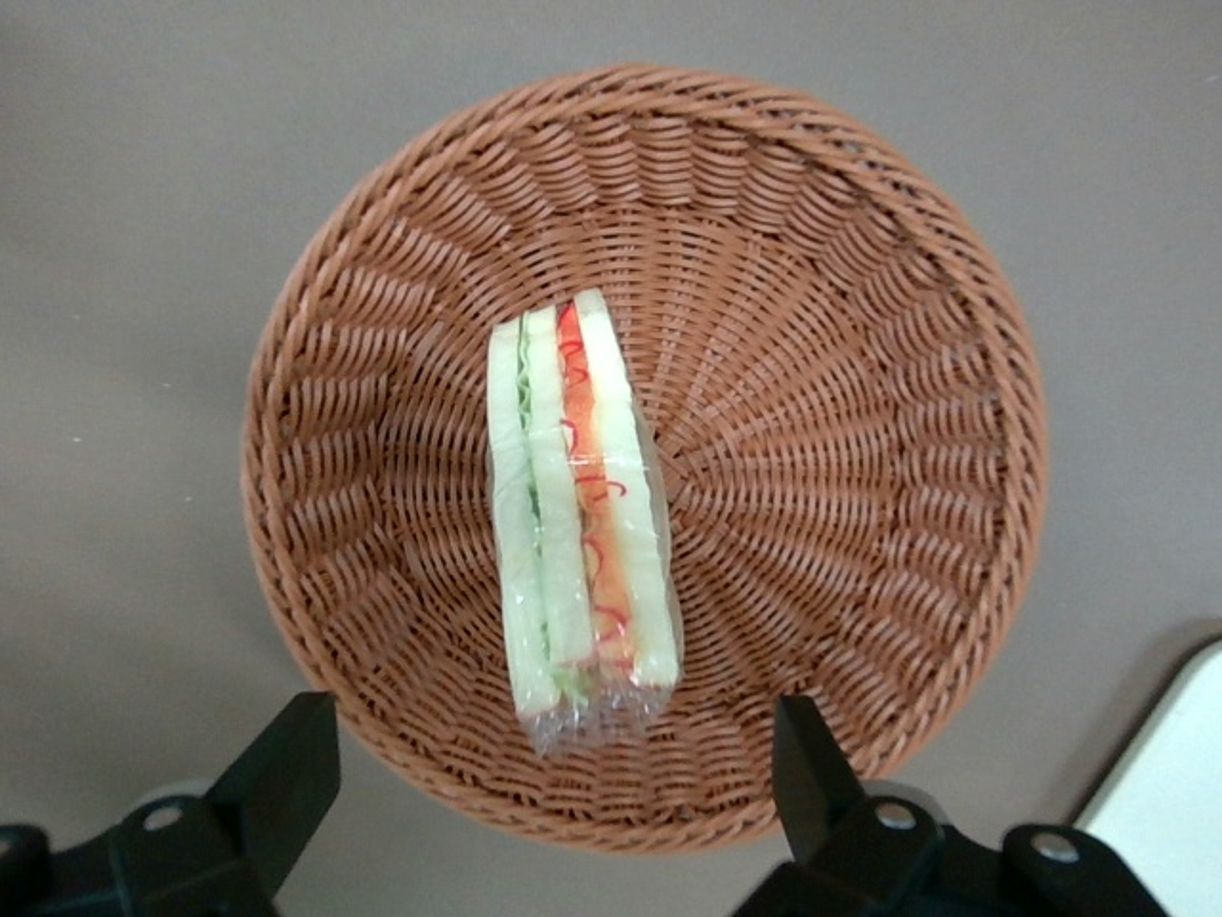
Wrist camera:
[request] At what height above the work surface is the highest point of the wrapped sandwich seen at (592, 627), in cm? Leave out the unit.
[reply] 13.0
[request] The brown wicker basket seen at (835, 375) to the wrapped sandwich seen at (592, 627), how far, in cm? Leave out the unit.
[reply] 15.6
